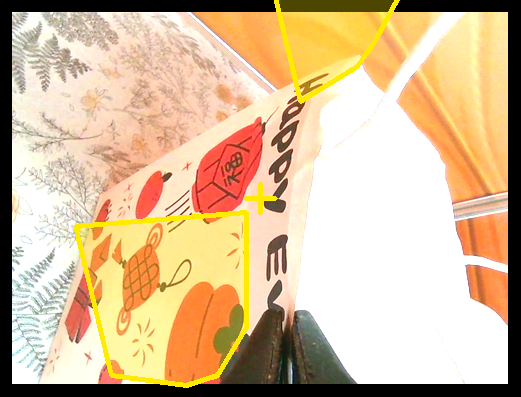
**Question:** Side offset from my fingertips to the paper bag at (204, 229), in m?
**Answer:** left by 0.037 meters

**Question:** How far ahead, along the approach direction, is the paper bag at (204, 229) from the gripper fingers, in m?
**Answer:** approx. 0.058 meters

